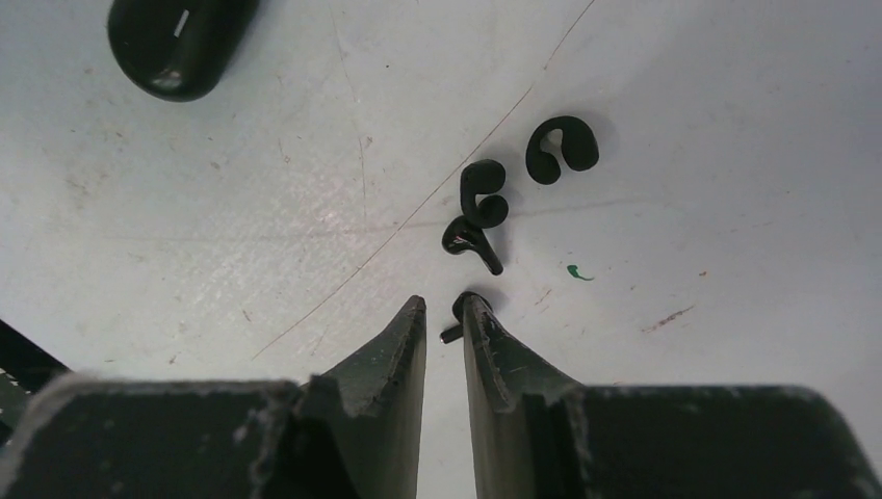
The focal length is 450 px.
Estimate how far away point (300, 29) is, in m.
0.17
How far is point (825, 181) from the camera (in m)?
0.17
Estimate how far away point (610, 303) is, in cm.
19.7
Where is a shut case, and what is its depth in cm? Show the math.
Location: (177, 42)
Edges: (112, 51), (235, 51)
Apparent size = 235 - 112 = 123 px
True size ~ 4.1 cm
Distance from the camera = focal length * true size / apparent size = 450 * 4.1 / 123 = 15.0 cm
